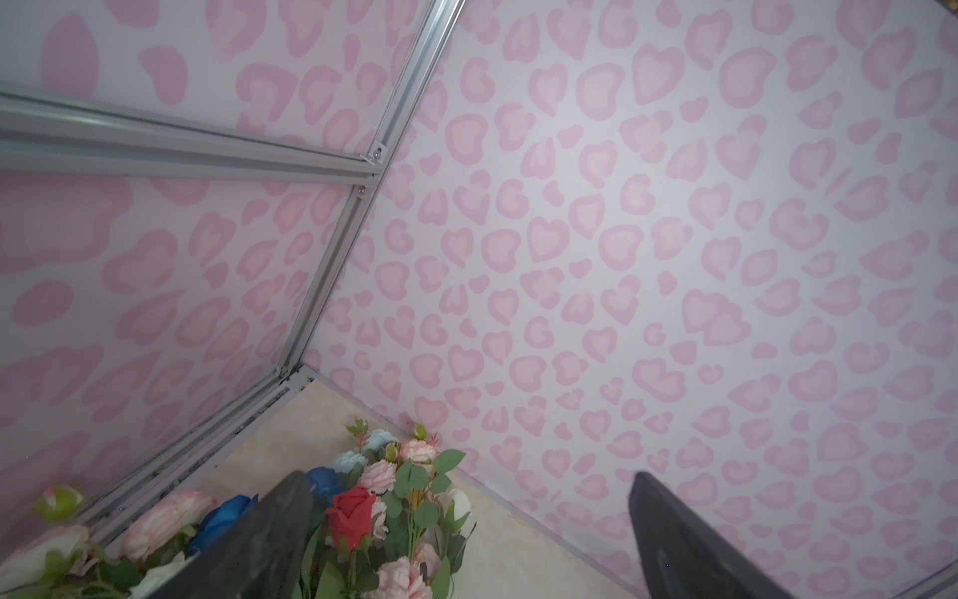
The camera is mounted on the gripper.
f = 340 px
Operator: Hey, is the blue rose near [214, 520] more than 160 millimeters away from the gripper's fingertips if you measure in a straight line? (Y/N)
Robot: Y
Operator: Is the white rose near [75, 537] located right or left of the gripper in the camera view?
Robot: left
